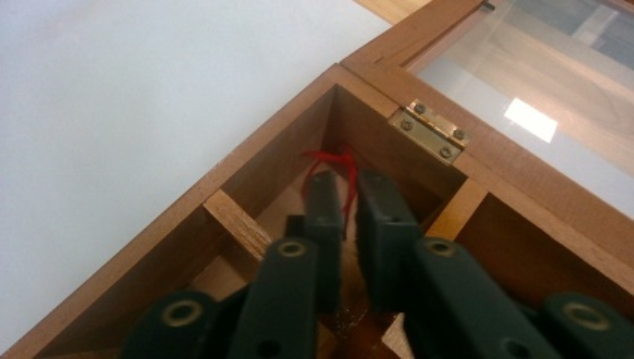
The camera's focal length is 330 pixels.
From the viewpoint of this photo, the brass hinge is 11.2 cm away.
Judging from the image, the brass hinge is about 2.4 cm long.
